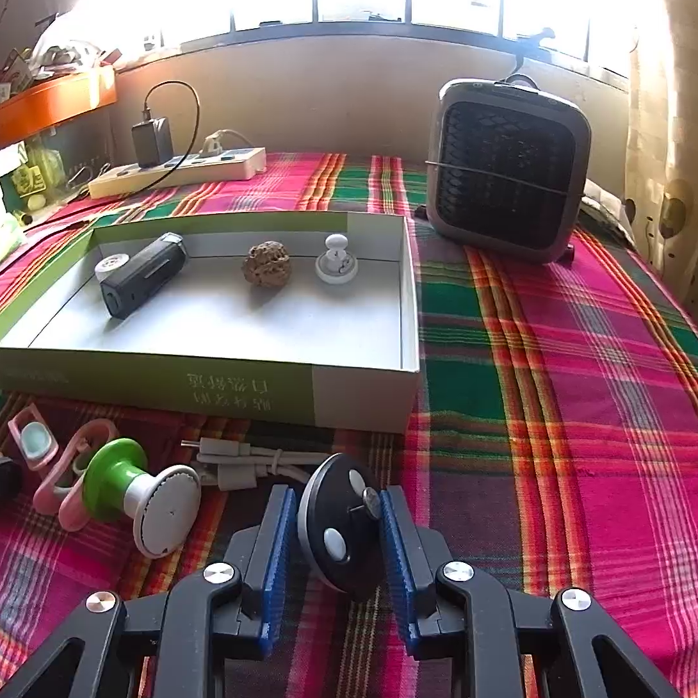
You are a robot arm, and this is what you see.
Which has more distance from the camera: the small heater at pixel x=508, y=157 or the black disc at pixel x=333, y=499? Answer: Between the black disc at pixel x=333, y=499 and the small heater at pixel x=508, y=157, the object deeper in the scene is the small heater.
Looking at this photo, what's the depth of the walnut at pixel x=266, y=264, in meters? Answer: From the viewpoint of this photo, the walnut at pixel x=266, y=264 is 0.211 m away.
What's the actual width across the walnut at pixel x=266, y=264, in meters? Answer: In reality, the walnut at pixel x=266, y=264 is 0.028 m wide.
